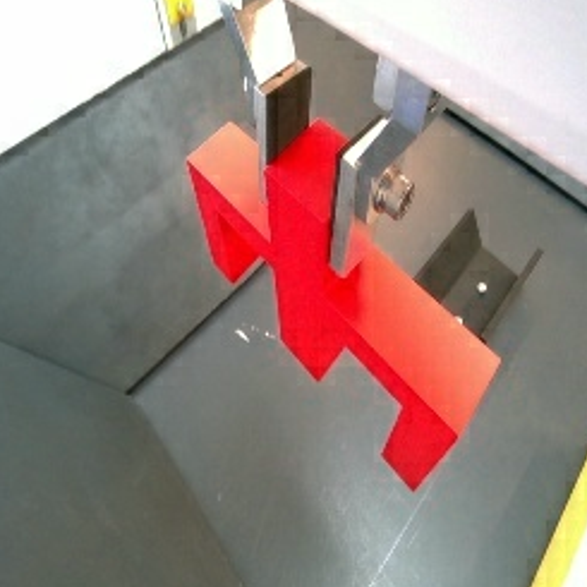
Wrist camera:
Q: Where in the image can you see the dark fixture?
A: column 468, row 269
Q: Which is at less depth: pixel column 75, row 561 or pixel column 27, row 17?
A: pixel column 75, row 561
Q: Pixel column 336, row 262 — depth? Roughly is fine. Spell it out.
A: fourteen centimetres
